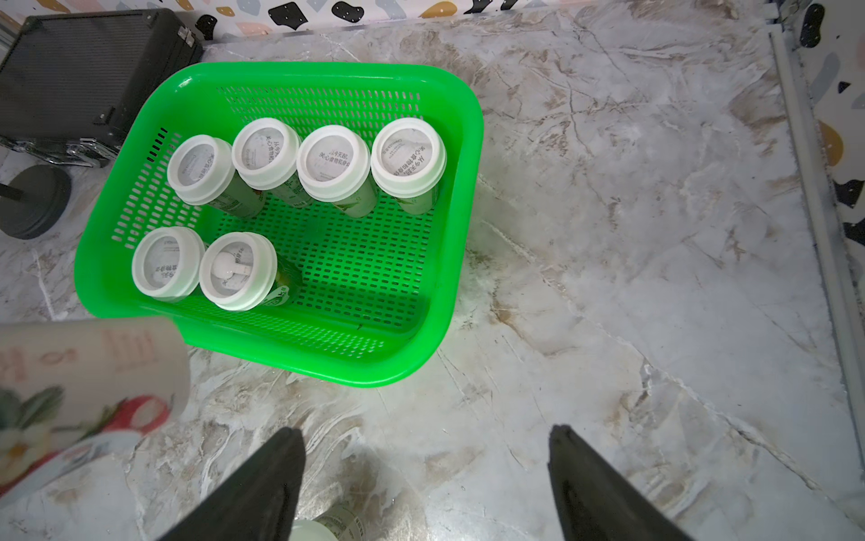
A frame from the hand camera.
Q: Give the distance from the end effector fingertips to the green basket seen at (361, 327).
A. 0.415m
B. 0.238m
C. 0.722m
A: B.
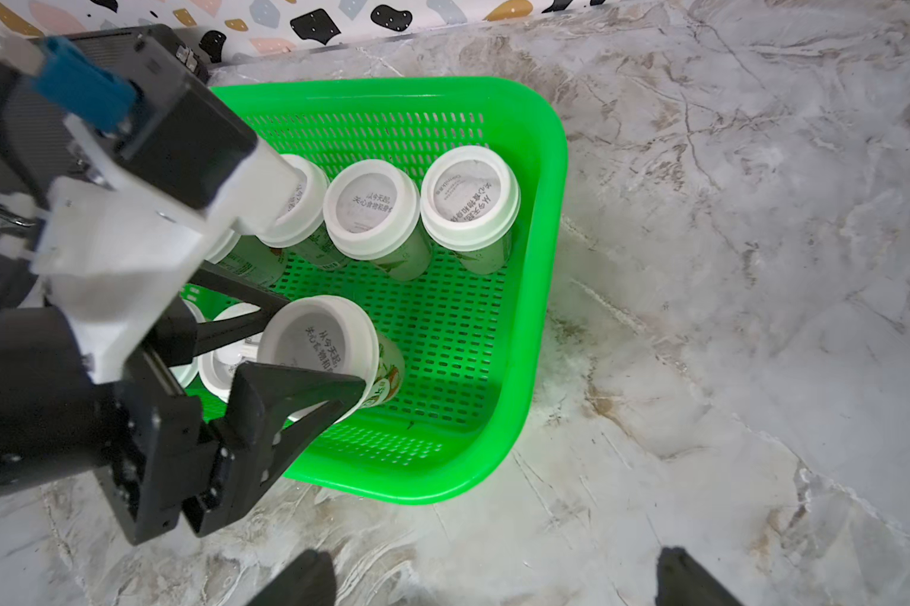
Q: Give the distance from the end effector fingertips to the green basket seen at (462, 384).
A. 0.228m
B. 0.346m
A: A.
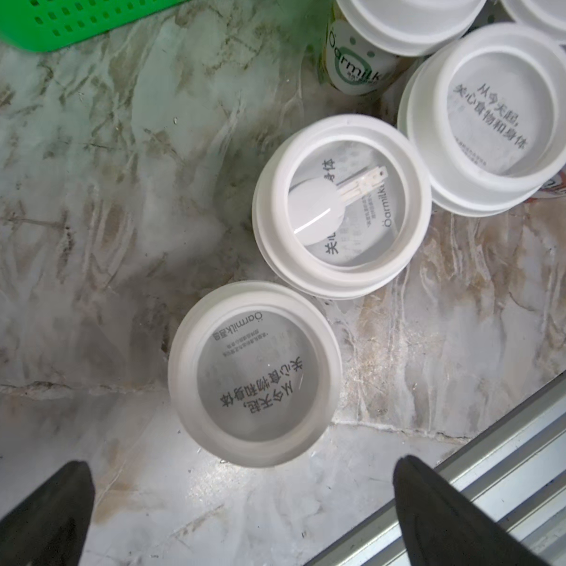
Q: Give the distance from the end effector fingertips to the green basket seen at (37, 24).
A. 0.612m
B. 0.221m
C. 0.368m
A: B.
